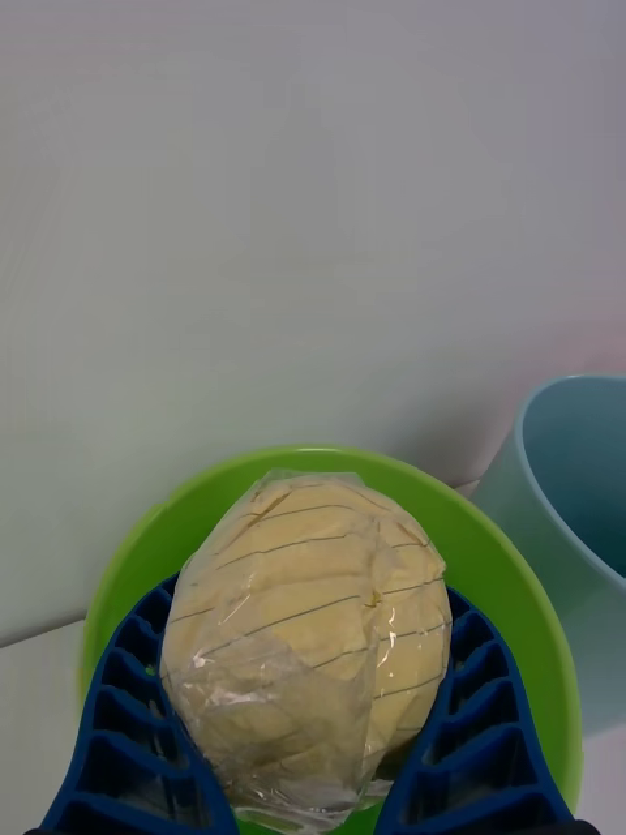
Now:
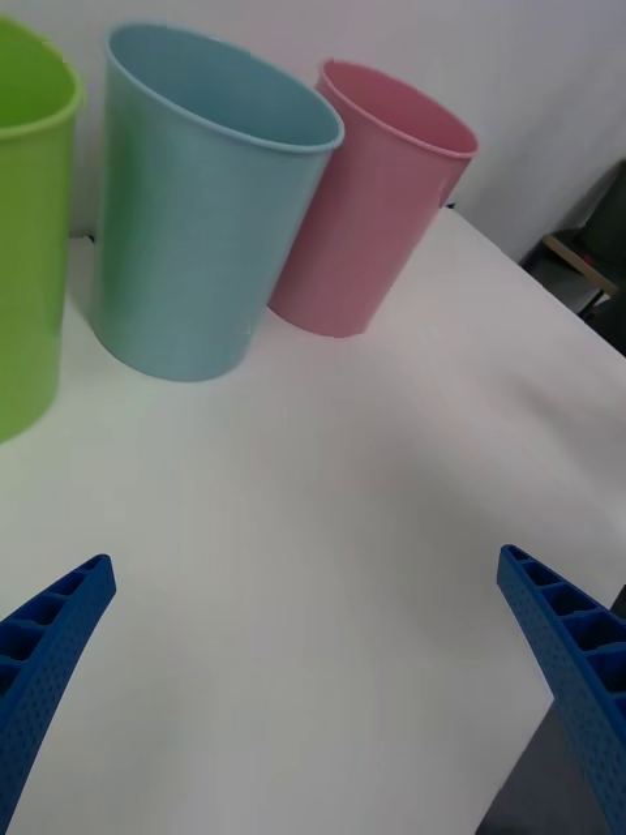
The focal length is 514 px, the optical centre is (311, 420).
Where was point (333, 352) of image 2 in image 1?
out of view
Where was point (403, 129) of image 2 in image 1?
out of view
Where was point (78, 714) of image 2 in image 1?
out of view
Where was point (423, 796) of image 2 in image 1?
out of view
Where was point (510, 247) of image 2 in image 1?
out of view
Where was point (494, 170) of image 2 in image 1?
out of view
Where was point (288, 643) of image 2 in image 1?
out of view
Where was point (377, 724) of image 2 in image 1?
out of view
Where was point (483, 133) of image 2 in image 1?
out of view
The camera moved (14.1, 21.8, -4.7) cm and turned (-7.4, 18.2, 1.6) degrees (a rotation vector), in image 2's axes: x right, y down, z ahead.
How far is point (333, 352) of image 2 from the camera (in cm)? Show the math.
In image 1: out of view, so can't triangulate
Depth ≈ 56.9 cm
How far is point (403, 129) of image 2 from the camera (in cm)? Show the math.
In image 1: out of view, so can't triangulate
Depth ≈ 54.4 cm
